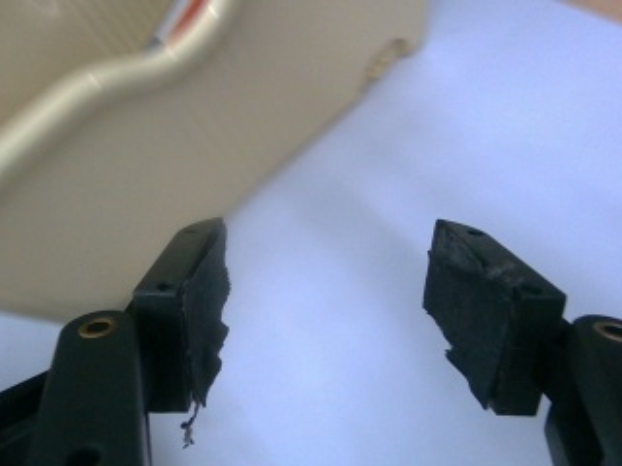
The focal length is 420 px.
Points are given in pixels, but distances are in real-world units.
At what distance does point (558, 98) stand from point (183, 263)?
0.910 ft

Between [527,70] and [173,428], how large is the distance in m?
0.321

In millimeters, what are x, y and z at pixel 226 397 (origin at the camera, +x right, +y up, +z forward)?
(-51, -99, 250)

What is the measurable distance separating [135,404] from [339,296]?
209 mm

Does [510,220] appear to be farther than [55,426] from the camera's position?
Yes

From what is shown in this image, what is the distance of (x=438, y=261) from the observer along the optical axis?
3.93 inches

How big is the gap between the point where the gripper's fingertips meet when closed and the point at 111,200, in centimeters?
13.8

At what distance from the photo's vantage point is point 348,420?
230 millimetres

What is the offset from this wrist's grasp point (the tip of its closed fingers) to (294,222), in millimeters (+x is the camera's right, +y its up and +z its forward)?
(-13, 16, 172)

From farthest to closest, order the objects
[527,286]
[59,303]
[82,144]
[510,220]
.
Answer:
[510,220] → [59,303] → [82,144] → [527,286]

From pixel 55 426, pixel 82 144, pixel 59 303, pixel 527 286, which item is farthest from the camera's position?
pixel 59 303

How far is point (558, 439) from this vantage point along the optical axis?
2.76 inches

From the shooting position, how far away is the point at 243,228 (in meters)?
0.293

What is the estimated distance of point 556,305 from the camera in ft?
0.234

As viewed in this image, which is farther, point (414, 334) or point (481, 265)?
point (414, 334)

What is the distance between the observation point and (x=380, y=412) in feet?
0.749

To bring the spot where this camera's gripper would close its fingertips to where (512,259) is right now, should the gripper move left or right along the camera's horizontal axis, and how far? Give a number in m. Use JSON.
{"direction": "right", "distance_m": 0.036}

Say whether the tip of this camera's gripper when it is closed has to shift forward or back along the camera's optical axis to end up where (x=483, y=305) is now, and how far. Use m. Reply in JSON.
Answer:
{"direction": "back", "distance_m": 0.031}

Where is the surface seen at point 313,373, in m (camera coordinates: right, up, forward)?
(0.001, -0.081, 0.244)

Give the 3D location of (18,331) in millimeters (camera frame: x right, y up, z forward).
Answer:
(-224, -75, 306)

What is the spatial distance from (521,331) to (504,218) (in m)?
0.196

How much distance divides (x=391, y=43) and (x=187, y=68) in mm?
161

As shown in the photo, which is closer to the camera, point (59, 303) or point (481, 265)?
point (481, 265)

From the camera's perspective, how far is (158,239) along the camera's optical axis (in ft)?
0.804

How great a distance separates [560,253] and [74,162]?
9.83 inches

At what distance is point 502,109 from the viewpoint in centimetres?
27.9

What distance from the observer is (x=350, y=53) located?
0.873 feet
